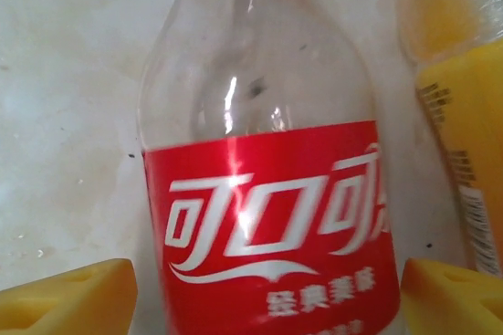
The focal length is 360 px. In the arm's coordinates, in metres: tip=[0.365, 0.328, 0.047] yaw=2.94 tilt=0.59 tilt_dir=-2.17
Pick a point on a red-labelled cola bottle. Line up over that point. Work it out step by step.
Red-labelled cola bottle: pixel (267, 220)
Spot straight below the gripper: (270, 277)
Error right in the image ≈ -0.007 m
Error up in the image ≈ 0.018 m
Image right, in the arm's axes = (cos(yaw), sin(yaw)) = (cos(2.94), sin(2.94)) = (-0.980, 0.200)
Image up, in the arm's axes = (-sin(yaw), cos(yaw)) = (-0.200, -0.980)
Move = error right * image right + error up * image up = -0.007 * (-0.980, 0.200) + 0.018 * (-0.200, -0.980) = (0.003, -0.019) m
Target = tip + move = (0.365, 0.328) + (0.003, -0.019) = (0.368, 0.309) m
Distance to move = sqrt(0.003^2 + (-0.019)^2) = 0.019 m
Already lined up (within 0.02 m)? 0.019 < 0.02, so yes
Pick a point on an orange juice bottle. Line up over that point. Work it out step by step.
Orange juice bottle: pixel (500, 165)
Spot straight below the gripper: (270, 277)
Error right in the image ≈ 0.070 m
Error up in the image ≈ 0.030 m
Image right, in the arm's axes = (cos(yaw), sin(yaw)) = (cos(2.94), sin(2.94)) = (-0.980, 0.200)
Image up, in the arm's axes = (-sin(yaw), cos(yaw)) = (-0.200, -0.980)
Move = error right * image right + error up * image up = 0.070 * (-0.980, 0.200) + 0.030 * (-0.200, -0.980) = (-0.075, -0.015) m
Target = tip + move = (0.365, 0.328) + (-0.075, -0.015) = (0.290, 0.313) m
Distance to move = sqrt((-0.075)^2 + (-0.015)^2) = 0.076 m
Already lined up (within 0.02 m)? 0.076 >= 0.02, so no
